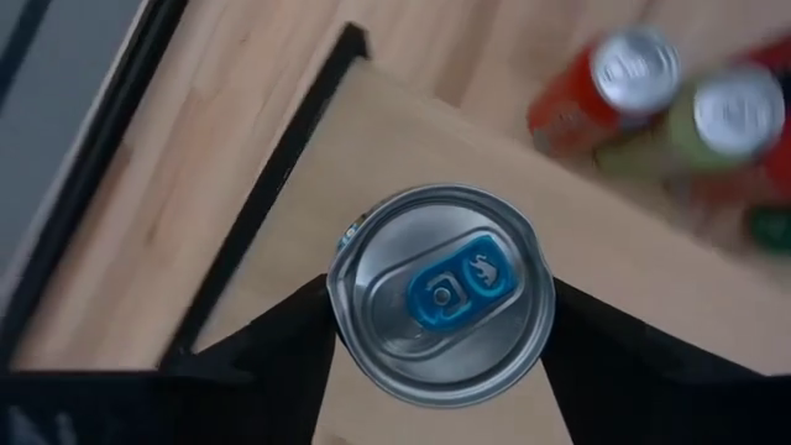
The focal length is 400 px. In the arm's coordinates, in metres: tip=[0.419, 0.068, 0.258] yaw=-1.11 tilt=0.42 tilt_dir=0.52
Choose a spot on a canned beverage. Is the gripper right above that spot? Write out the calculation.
Canned beverage: at (440, 284)
Where the gripper would land: (435, 295)
Offset right in the image ≈ 0.000 m
Offset up in the image ≈ 0.004 m
Image right, in the arm's axes = (cos(yaw), sin(yaw)) = (cos(-1.11), sin(-1.11)) = (0.445, -0.896)
Image up, in the arm's axes = (-sin(yaw), cos(yaw)) = (0.896, 0.445)
Move = offset right × image right + offset up × image up = 0.000 × (0.445, -0.896) + 0.004 × (0.896, 0.445) = (0.004, 0.002) m
Goal = tip + move = (0.419, 0.068) + (0.004, 0.002) = (0.423, 0.070) m
Length of the move = √(0.004² + 0.002²) = 0.004 m
Lined up (within 0.02 m)? 0.004 < 0.02, so yes
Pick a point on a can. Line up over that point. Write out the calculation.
Can: at (718, 129)
Where the gripper would land: (435, 295)
Offset right in the image ≈ 0.180 m
Offset up in the image ≈ 0.087 m
Image right, in the arm's axes = (cos(yaw), sin(yaw)) = (cos(-1.11), sin(-1.11)) = (0.445, -0.896)
Image up, in the arm's axes = (-sin(yaw), cos(yaw)) = (0.896, 0.445)
Move = offset right × image right + offset up × image up = 0.180 × (0.445, -0.896) + 0.087 × (0.896, 0.445) = (0.158, -0.123) m
Goal = tip + move = (0.419, 0.068) + (0.158, -0.123) = (0.577, -0.055) m
Length of the move = √(0.158² + (-0.123)²) = 0.200 m
Lined up before the move (within 0.02 m)? 0.200 ≥ 0.02, so no
